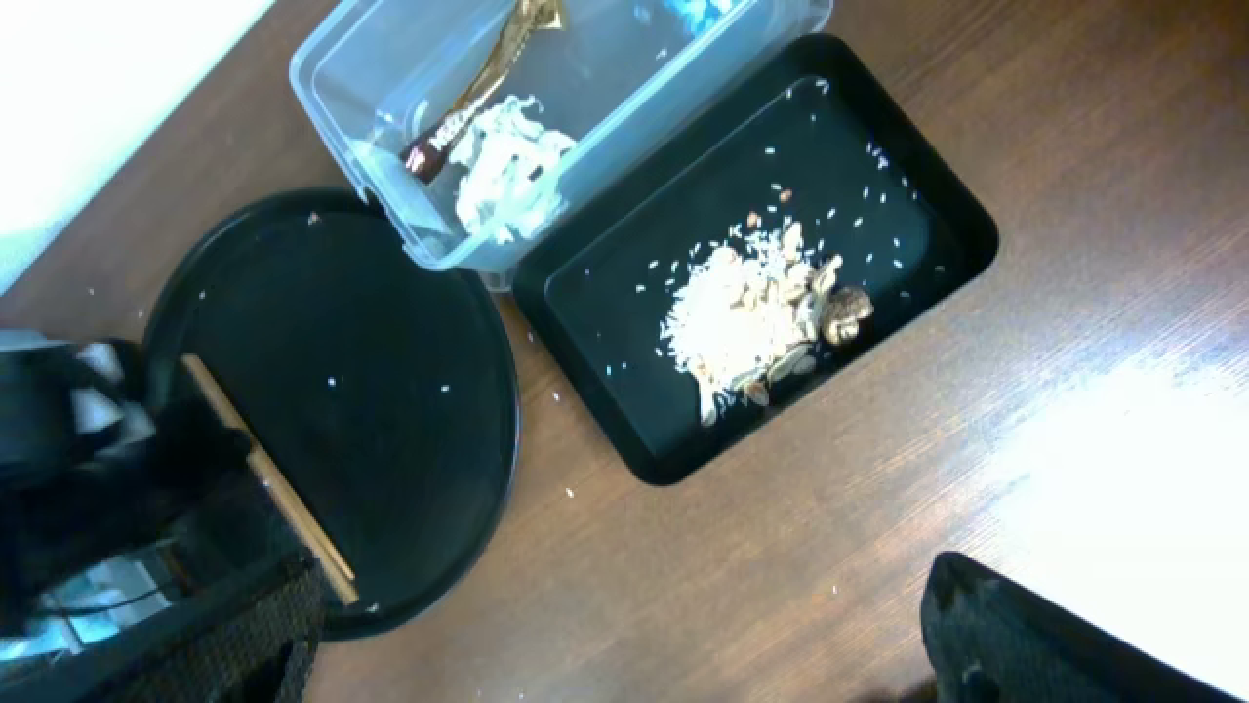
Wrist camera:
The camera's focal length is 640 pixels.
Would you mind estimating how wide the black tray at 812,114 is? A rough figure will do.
0.19 metres
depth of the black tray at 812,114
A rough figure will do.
0.43 metres
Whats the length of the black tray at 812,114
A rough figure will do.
0.28 metres
